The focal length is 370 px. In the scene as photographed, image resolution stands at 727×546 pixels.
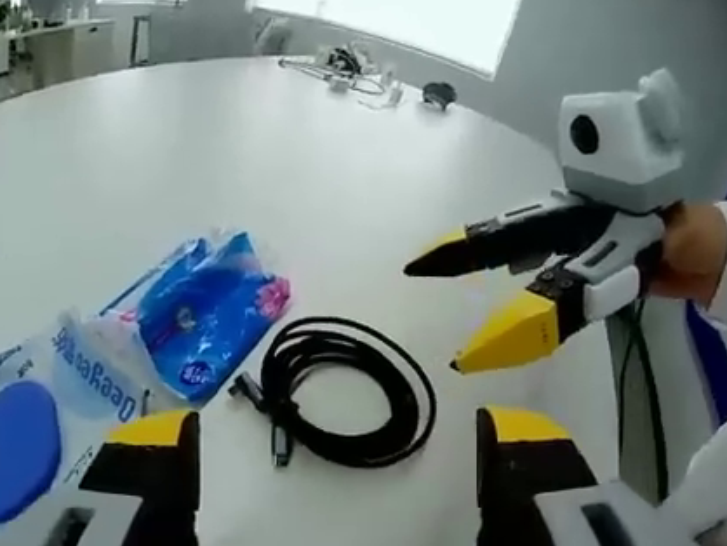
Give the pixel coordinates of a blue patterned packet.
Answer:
(204, 312)

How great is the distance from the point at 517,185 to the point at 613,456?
0.62m

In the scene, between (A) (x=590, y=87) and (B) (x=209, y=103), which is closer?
(B) (x=209, y=103)

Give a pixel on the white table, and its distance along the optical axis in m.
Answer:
(120, 169), 0.367 m

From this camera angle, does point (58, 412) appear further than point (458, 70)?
No

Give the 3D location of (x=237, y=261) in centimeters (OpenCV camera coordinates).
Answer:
(-9.9, -0.8, 27.7)

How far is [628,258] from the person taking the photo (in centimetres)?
14.3

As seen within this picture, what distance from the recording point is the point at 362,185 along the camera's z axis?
1.650 ft

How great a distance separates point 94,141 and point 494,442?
0.58m

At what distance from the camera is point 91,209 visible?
0.981 ft

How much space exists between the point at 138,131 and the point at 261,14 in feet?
7.12

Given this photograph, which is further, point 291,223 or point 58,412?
point 291,223

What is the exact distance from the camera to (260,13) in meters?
1.96

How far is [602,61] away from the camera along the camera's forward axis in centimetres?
137.8

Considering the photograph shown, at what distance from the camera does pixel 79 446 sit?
0.14 meters

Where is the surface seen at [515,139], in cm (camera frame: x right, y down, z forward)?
(56.6, -47.8, 120.1)

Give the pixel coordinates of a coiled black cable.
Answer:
(346, 392)

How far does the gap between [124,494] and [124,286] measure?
0.24 m

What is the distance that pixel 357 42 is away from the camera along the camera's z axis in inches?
55.49

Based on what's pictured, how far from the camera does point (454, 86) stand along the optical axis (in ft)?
5.93
